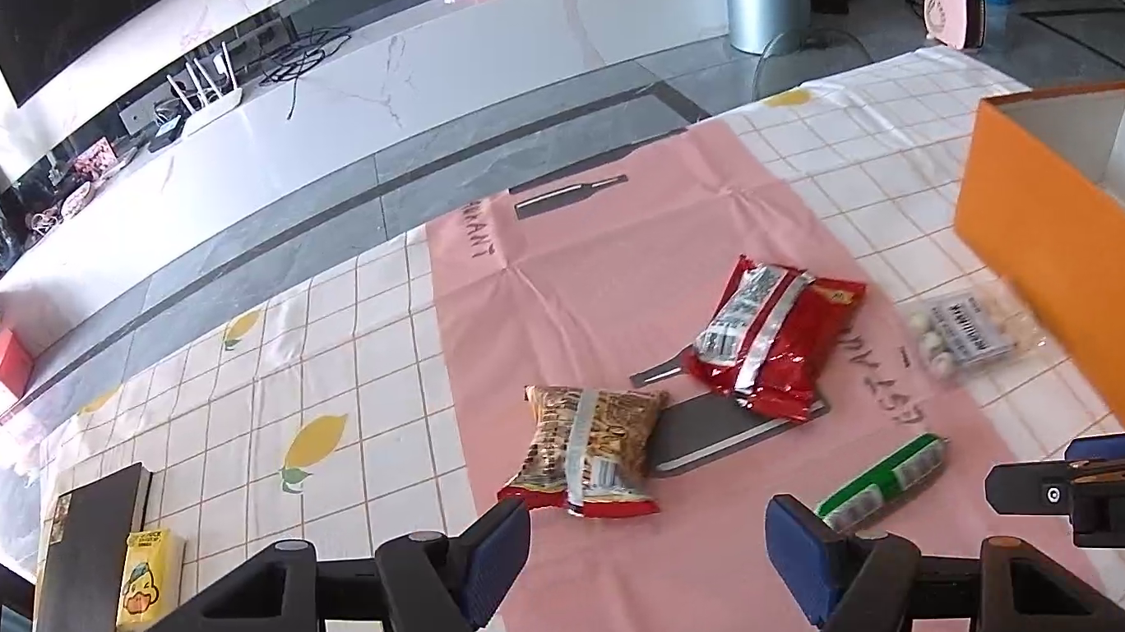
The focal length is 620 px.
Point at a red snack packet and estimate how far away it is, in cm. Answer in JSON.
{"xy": [766, 345], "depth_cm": 34.7}
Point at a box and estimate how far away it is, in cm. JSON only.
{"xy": [1090, 193], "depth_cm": 27.8}
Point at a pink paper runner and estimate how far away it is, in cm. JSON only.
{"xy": [596, 290], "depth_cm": 42.9}
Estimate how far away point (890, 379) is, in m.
0.350
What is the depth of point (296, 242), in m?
1.307
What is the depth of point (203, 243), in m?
1.405
